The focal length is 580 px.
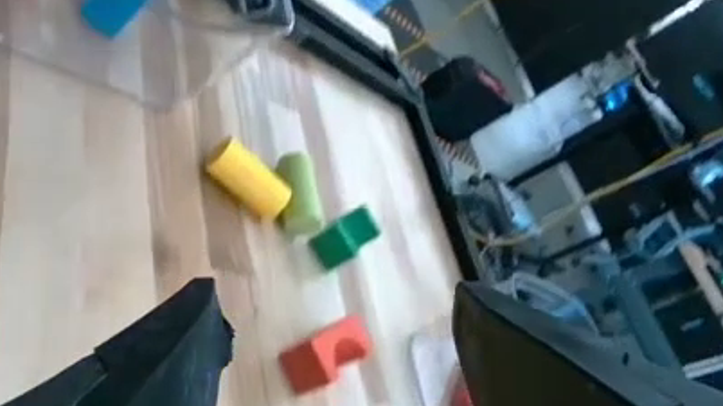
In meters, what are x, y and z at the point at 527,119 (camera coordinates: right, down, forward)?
(1.002, -0.513, 3.737)

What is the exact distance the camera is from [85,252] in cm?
29.8

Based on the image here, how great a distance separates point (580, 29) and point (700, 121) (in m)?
1.283

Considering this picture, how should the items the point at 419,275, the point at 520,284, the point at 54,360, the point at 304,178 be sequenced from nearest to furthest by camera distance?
the point at 54,360, the point at 304,178, the point at 520,284, the point at 419,275

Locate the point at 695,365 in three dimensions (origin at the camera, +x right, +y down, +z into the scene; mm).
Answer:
(1551, 766, 2936)

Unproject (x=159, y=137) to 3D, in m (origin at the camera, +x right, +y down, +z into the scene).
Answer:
(-0.138, -0.044, 0.384)

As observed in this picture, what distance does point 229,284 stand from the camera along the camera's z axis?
1.221ft

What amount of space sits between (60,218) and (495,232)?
3.056 m

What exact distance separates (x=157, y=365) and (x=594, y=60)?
408.6cm

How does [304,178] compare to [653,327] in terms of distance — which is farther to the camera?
[653,327]

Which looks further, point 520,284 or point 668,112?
point 668,112

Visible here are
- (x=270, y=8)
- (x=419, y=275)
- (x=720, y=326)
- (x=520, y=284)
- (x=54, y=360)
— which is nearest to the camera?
(x=54, y=360)

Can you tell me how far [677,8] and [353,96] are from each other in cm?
360.2

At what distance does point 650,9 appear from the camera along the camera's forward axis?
367.2 cm

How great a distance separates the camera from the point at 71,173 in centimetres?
31.3

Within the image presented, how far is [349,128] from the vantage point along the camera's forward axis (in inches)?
24.47

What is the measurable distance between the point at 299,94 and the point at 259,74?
0.174ft

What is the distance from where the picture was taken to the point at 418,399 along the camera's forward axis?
1.578ft

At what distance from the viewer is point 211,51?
0.360 metres

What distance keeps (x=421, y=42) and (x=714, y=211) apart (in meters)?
1.725

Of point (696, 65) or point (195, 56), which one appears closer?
point (195, 56)

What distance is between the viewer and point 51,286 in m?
0.272

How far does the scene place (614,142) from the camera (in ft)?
10.686
